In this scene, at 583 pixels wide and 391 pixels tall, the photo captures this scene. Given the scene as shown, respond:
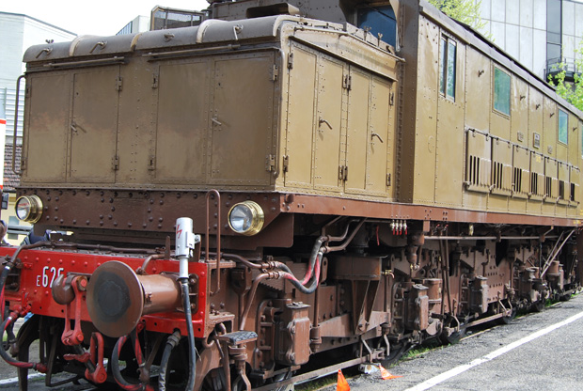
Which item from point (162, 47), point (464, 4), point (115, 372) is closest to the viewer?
point (115, 372)

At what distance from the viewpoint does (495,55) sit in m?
9.45

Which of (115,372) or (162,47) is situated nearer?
(115,372)

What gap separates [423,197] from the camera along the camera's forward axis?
7.08 m

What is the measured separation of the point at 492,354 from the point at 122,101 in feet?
17.7

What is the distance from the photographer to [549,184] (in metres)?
12.4

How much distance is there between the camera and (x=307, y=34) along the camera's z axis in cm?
550

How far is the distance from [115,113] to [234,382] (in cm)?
269

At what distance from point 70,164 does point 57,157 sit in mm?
192

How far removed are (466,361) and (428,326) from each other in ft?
2.19

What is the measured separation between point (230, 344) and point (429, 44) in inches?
165

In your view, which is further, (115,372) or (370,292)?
(370,292)

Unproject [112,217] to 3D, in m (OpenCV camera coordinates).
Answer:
(-1.64, 0.20, 5.88)

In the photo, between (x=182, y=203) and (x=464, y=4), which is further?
(x=464, y=4)

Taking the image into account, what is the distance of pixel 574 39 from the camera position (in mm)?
35466

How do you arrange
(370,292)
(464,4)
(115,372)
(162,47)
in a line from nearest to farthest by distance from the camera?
(115,372)
(162,47)
(370,292)
(464,4)

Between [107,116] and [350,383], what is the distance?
142 inches

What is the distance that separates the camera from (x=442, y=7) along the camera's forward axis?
22.3 metres

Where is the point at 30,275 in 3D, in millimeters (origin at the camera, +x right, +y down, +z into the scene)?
(-2172, 668, 5368)

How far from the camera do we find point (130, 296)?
4240 mm

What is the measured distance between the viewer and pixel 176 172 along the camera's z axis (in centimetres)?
564

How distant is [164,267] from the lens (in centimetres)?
478

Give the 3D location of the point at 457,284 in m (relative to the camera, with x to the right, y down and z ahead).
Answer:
(2.35, 1.25, 9.08)
